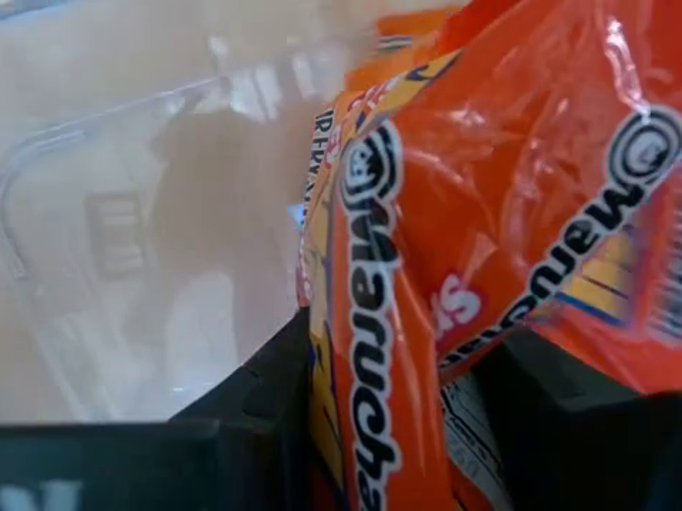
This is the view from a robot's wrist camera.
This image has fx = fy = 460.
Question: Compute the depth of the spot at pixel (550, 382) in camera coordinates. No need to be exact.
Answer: 3 in

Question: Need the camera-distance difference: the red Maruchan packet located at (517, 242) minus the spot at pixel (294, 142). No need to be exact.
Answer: -4 in

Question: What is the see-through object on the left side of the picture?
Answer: A clear plastic container

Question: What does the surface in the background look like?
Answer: A plain, pale beige surface

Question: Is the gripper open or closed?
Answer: It is partly closed, with its fingers around something.

